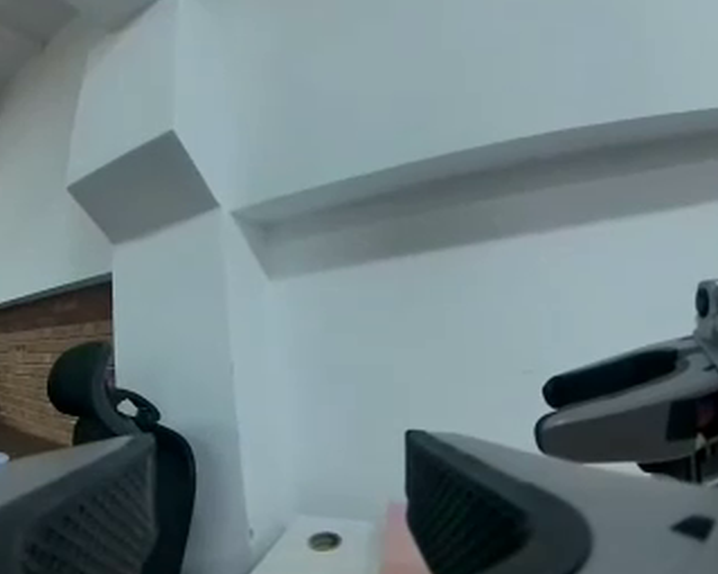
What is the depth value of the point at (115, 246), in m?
0.813m
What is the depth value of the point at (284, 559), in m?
0.532m
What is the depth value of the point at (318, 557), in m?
0.543m
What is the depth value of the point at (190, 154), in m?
0.630m
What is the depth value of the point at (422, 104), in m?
0.643m
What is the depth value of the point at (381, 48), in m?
0.676m
